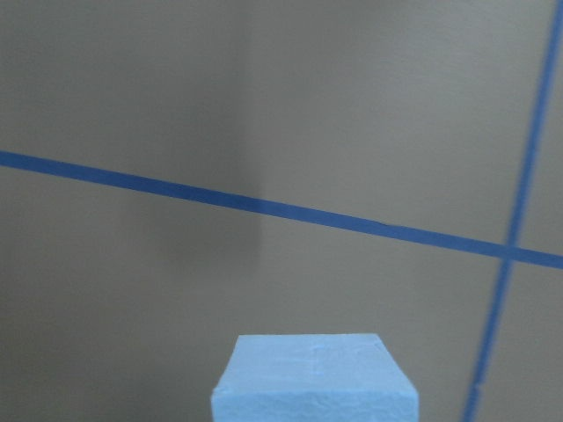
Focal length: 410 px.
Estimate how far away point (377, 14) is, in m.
0.241
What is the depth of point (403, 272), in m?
0.255
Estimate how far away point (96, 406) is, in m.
0.253
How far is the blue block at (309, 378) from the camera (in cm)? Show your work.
Actual size ≈ 4.9 cm
Edges: (222, 378), (405, 378)
Size in the image = 405 - 222 = 183 px
Depth = focal length * actual size / size in the image = 410 * 4.9 / 183 = 11.0 cm
